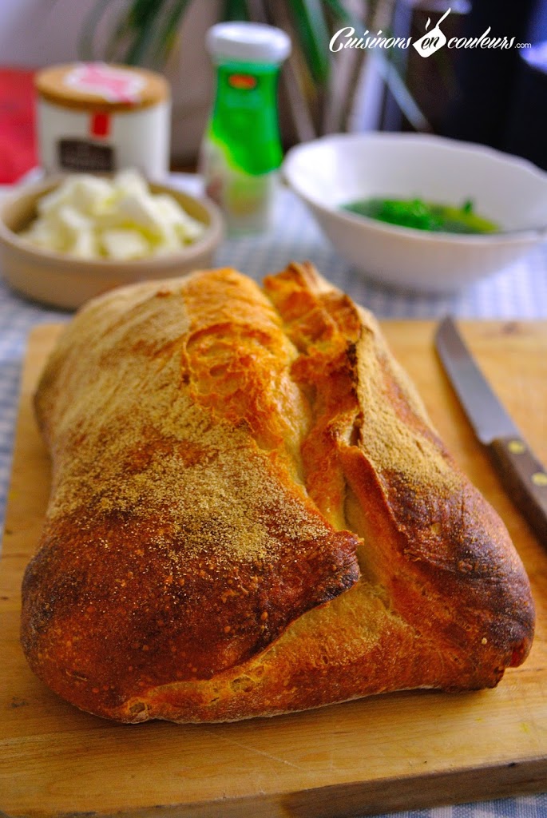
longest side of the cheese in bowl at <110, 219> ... 4.2 inches.
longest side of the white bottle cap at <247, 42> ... 2.3 inches.
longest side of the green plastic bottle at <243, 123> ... 5.8 inches.
